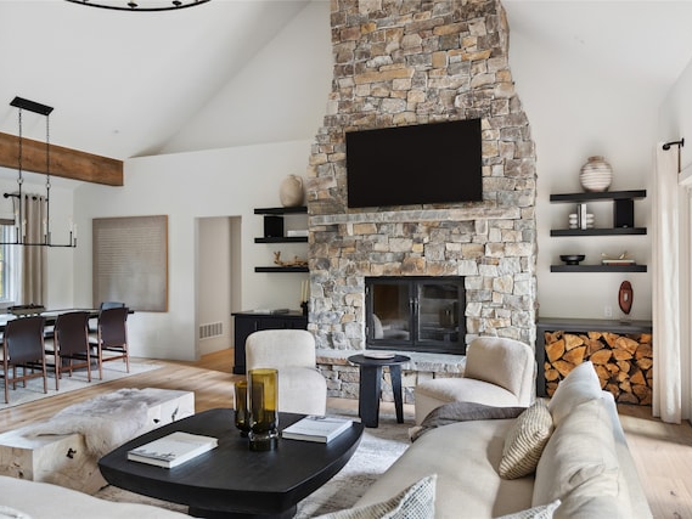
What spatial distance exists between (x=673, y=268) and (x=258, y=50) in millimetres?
5393

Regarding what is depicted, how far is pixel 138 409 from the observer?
338 centimetres

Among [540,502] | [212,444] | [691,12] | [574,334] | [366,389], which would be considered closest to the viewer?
[540,502]

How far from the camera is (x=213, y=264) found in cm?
807

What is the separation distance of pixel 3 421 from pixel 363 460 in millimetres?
3138

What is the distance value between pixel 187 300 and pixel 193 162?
1874 millimetres

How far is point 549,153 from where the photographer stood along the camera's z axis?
18.5ft

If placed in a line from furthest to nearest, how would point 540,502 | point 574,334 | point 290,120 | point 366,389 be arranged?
1. point 290,120
2. point 574,334
3. point 366,389
4. point 540,502

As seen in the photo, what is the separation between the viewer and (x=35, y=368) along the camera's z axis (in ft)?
19.0

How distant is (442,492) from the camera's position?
6.43 feet

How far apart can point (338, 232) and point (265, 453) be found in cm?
344

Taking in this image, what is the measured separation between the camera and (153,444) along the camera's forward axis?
2.50 m

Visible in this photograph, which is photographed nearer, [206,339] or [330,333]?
[330,333]

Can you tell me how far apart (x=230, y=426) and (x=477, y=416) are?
133cm

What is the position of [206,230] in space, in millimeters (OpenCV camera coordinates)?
(-2029, -424, 7884)

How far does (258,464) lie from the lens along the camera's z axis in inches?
90.6

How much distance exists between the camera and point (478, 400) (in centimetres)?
357

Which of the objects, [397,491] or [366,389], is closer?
[397,491]

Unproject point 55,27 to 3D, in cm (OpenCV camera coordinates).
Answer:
(-278, -222, 519)

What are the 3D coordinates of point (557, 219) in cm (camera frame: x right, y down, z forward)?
(218, -41, 559)

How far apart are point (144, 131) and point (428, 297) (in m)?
4.56

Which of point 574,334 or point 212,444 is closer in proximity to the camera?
point 212,444

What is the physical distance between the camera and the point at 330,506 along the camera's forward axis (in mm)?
2855
